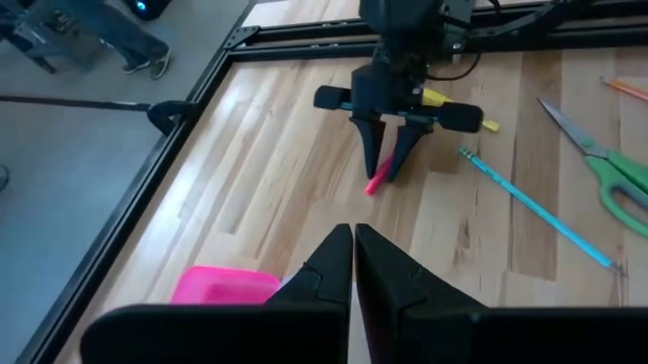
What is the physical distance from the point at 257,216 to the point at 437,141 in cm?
25.5

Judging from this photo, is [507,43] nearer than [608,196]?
No

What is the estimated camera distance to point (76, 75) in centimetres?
299.4

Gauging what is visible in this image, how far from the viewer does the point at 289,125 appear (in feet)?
1.68

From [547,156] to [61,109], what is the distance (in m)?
3.47

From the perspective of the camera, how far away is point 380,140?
402 millimetres

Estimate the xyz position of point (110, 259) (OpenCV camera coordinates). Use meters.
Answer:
(-0.320, 0.111, 0.482)

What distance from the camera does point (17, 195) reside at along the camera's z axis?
2246 millimetres

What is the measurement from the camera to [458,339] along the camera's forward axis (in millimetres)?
42

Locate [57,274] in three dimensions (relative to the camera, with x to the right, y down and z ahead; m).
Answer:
(-1.440, 0.481, 1.736)

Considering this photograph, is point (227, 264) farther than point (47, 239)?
No

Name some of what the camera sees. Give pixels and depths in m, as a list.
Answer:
- pen [374, 184]: 0.402 m

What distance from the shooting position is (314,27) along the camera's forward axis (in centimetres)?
59.4

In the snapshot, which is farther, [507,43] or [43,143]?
[43,143]

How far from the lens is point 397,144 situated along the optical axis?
371 mm

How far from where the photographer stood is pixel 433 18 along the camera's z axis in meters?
0.32

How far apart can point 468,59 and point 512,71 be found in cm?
6.4

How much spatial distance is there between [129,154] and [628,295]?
7.854ft
